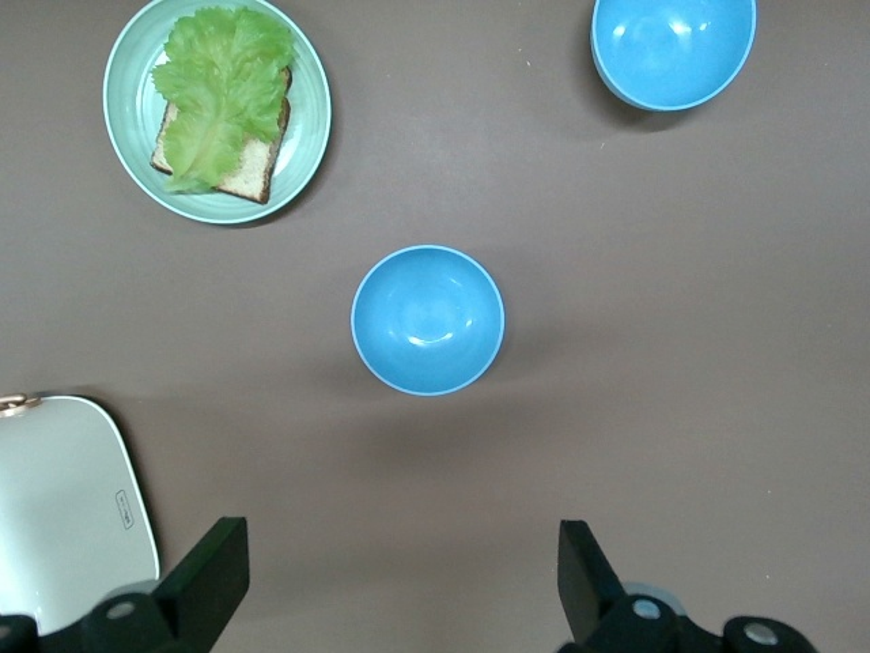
Operator: Could you tell me the width of the blue bowl at pixel (427,313)?
Robot: ~0.134 metres
Operator: Work out how far the blue bowl at pixel (427,313) is from the camera's viewpoint.
Robot: ~0.497 metres
